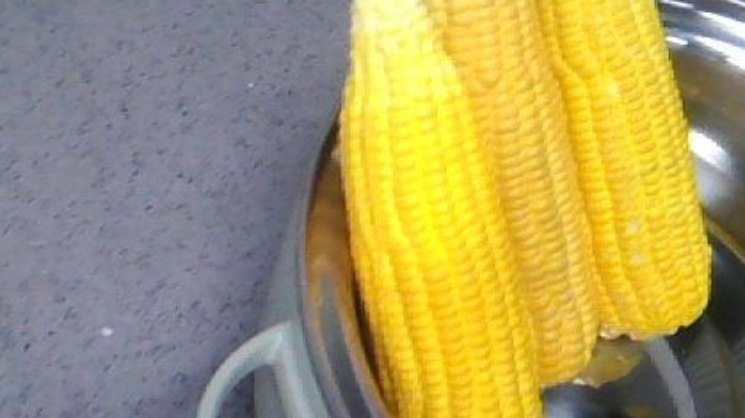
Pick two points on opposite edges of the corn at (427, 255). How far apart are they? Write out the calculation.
Physical size: about 4.4 cm
Edges: (355, 271), (506, 238)
Apparent size = sqrt((506 - 355)^2 + (271 - 238)^2) = 155 px
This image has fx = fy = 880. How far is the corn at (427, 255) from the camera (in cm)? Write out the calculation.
Depth = focal length * physical size / apparent size = 880 * 4.4 / 155 = 25.0 cm
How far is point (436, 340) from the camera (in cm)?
25.1
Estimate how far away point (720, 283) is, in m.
0.378
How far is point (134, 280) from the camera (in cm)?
39.1
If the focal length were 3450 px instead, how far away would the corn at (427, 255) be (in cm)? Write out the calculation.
Depth = focal length * physical size / apparent size = 3450 * 4.4 / 155 = 97.9 cm
